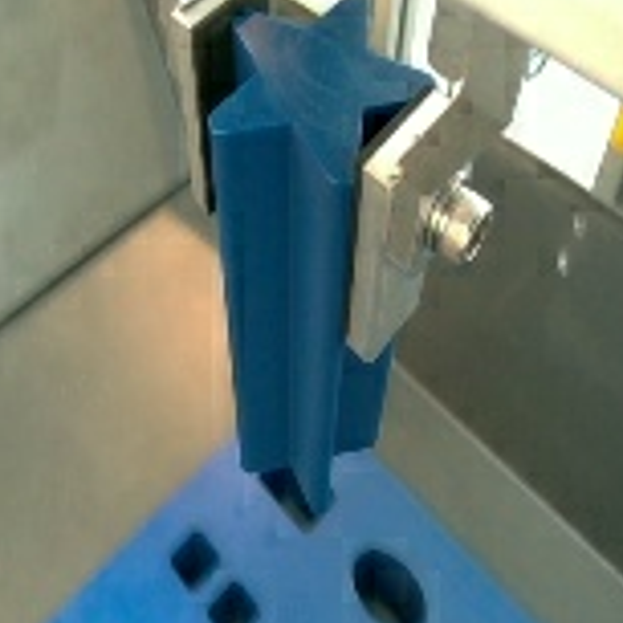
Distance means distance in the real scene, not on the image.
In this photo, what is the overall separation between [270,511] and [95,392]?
0.565 feet

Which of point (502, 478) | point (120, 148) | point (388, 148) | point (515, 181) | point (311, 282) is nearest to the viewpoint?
point (388, 148)

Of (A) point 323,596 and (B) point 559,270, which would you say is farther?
(B) point 559,270

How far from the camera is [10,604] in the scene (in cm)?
37.4

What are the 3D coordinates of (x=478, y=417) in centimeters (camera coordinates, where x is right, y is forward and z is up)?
(11.6, 44.9, -5.6)

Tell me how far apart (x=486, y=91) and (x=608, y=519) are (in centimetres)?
36.0

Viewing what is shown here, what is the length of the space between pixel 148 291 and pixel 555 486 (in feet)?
1.060

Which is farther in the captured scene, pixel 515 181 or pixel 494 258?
pixel 494 258

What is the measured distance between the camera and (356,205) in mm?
110

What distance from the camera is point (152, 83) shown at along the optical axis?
22.29 inches

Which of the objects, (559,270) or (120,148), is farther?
(120,148)

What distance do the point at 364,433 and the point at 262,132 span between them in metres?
0.079

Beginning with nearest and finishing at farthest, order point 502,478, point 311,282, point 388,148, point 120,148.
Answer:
point 388,148
point 311,282
point 502,478
point 120,148

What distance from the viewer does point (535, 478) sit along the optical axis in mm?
432

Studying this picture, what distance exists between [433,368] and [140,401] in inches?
8.44

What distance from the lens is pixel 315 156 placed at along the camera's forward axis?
0.111 meters

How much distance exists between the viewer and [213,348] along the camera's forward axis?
0.488m

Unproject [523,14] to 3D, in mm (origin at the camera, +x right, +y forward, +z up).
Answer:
(25, 80, 26)

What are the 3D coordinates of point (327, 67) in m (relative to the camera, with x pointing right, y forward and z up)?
(0.003, 0.125, 0.035)

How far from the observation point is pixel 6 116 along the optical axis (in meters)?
0.492

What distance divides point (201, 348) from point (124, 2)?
241mm

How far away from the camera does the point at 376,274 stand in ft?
0.377

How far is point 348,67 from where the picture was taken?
12.5cm
